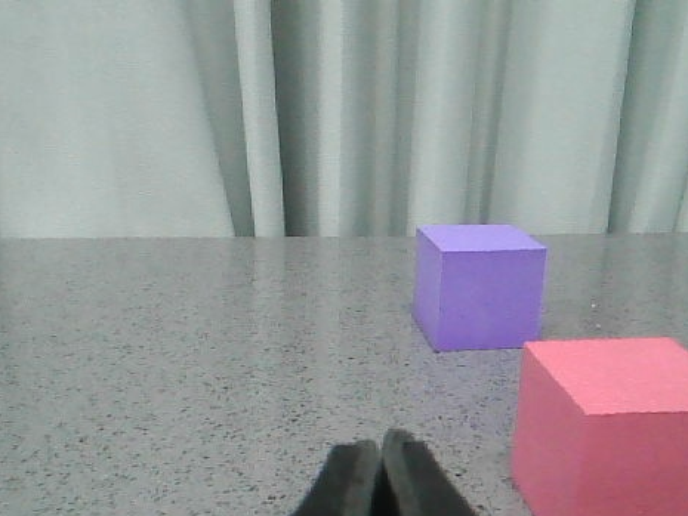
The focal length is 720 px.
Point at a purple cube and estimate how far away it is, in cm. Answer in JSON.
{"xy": [480, 272], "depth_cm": 39.9}
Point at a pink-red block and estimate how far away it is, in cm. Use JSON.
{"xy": [636, 439], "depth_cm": 22.7}
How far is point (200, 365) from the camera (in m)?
0.387
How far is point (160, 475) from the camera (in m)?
0.289
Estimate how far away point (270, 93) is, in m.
0.612
